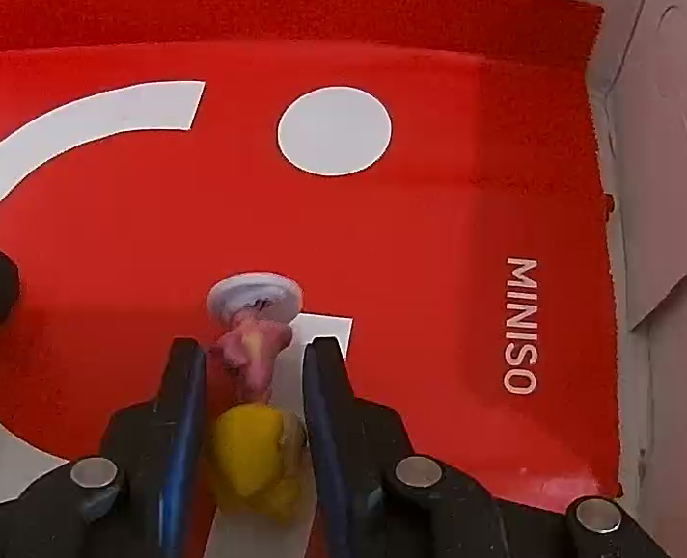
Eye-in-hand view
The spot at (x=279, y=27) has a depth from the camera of 17.4 centimeters.
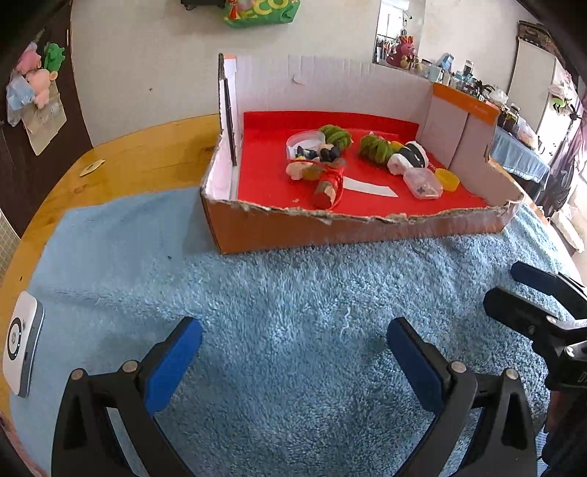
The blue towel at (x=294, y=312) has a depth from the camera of 11.8 centimeters.
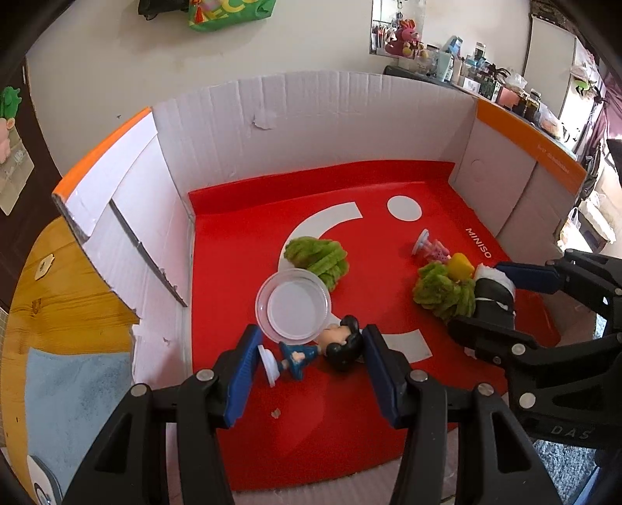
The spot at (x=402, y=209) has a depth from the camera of 19.4 centimeters.
